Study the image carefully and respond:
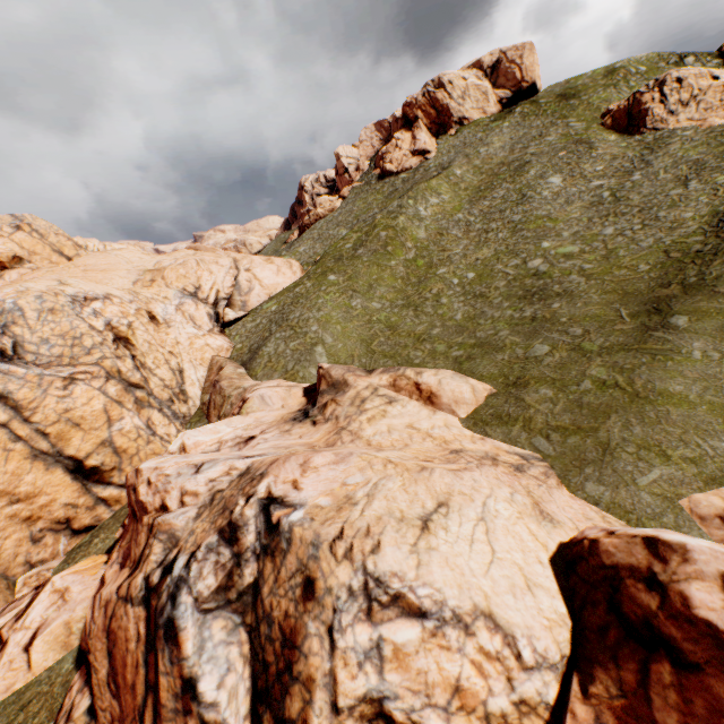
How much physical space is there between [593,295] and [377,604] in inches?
948

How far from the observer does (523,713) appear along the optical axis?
7.50 metres

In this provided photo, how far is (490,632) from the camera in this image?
8.02 m

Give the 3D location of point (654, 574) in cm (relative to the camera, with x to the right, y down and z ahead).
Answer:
(598, 434, 740)

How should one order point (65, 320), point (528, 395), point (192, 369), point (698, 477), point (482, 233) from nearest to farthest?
point (698, 477)
point (528, 395)
point (65, 320)
point (192, 369)
point (482, 233)

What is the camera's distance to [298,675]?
8.06 metres

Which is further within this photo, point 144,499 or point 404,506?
point 144,499

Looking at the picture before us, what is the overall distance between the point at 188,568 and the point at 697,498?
16109 mm

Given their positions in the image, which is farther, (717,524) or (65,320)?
(65,320)

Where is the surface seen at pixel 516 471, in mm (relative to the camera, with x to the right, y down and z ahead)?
(6192, 4377, 14516)

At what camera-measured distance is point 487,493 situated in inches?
415

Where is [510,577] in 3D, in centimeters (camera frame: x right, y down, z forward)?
(362, 525, 881)

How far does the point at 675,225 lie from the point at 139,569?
124ft

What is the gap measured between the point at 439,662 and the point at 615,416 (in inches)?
496

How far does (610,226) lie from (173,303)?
40.9 meters

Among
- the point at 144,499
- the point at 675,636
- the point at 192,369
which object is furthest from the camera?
the point at 192,369

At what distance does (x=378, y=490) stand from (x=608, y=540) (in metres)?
5.64

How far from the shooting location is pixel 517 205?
41.1 meters

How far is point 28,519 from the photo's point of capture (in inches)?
829

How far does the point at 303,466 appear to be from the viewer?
1192 centimetres

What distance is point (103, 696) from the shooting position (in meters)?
12.2

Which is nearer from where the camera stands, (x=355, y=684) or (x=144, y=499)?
(x=355, y=684)

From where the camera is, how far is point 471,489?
10516mm
